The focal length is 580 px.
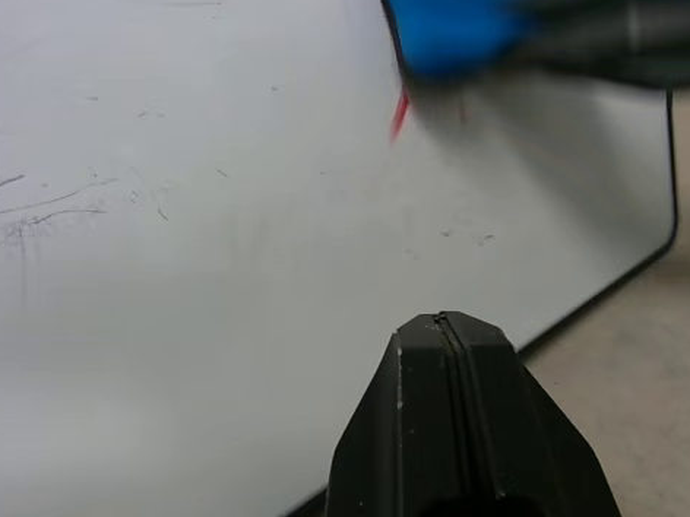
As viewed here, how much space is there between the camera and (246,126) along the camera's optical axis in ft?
0.404

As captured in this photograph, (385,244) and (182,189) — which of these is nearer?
(182,189)

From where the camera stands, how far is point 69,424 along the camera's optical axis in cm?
10.6

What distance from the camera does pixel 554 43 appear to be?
0.442 feet

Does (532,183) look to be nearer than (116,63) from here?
No

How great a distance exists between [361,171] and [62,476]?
8.9 cm

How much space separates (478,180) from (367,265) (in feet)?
0.148

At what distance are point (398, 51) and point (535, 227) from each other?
6.9 centimetres

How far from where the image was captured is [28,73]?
0.104 metres

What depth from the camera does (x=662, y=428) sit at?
15.8 centimetres

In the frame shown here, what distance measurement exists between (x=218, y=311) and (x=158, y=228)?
20 millimetres

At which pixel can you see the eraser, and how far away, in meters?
(455, 9), 0.136 meters

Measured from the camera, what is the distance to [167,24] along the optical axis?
115mm

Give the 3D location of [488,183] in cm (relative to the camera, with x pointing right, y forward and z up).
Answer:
(4.1, 16.3, 2.1)

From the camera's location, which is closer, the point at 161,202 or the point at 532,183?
the point at 161,202

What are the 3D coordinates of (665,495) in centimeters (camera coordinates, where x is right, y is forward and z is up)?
(8.3, 14.0, -6.1)

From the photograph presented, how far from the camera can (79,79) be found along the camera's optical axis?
0.108m

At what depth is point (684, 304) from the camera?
201mm
